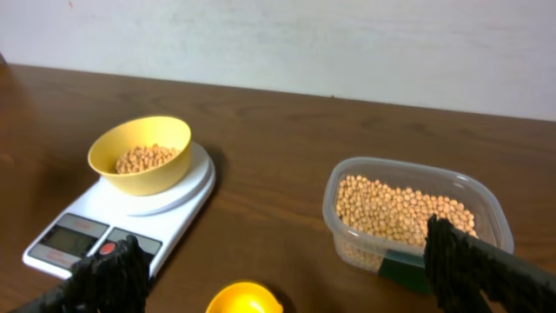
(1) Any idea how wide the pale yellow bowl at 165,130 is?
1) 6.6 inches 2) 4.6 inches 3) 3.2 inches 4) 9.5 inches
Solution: 2) 4.6 inches
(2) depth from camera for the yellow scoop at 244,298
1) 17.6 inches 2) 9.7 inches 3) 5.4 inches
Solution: 2) 9.7 inches
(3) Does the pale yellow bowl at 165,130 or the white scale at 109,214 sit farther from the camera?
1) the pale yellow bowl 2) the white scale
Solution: 1) the pale yellow bowl
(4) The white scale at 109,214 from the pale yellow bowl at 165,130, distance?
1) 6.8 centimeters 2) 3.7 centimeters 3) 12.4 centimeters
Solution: 3) 12.4 centimeters
